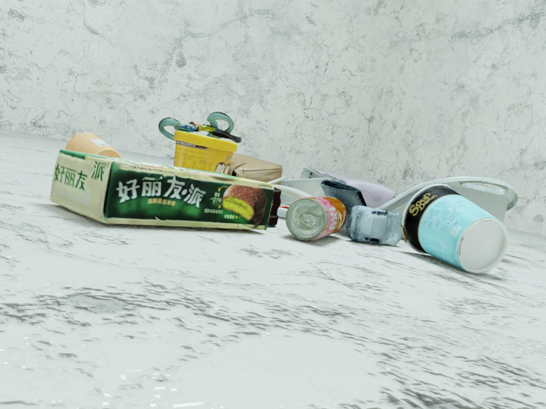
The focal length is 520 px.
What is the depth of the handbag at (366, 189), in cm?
123.7
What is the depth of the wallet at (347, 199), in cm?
87.0
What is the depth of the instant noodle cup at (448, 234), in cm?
72.5
